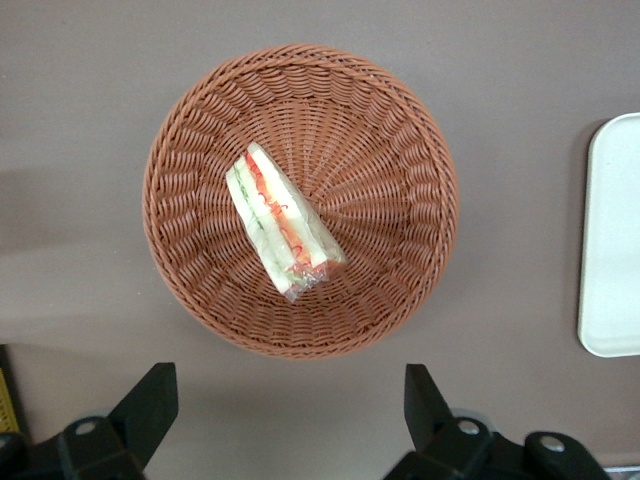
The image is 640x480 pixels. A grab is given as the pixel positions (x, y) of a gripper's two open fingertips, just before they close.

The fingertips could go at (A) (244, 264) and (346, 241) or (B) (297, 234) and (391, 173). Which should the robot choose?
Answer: A

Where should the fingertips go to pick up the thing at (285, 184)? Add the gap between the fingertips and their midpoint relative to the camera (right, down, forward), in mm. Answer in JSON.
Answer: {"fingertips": [[250, 261], [322, 217]], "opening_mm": 70, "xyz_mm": [-30, -4, 317]}

